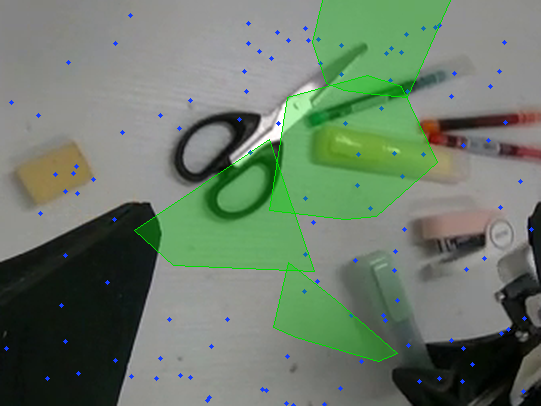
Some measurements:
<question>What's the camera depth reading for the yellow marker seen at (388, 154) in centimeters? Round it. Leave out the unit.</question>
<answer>41</answer>
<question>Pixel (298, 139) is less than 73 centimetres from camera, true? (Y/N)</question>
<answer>Y</answer>
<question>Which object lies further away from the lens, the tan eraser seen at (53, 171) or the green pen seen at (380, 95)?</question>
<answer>green pen</answer>
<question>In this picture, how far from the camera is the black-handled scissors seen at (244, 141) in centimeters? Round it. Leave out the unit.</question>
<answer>39</answer>
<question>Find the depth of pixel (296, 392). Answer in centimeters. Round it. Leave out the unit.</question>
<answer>40</answer>
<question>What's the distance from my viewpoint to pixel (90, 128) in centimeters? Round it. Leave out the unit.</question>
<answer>37</answer>
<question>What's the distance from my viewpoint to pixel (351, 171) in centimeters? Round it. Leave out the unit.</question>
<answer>42</answer>
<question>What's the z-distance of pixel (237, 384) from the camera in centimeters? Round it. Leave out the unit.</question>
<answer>39</answer>
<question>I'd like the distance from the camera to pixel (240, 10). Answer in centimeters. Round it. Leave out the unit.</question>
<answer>40</answer>
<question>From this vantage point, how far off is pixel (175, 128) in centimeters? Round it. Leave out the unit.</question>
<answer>38</answer>
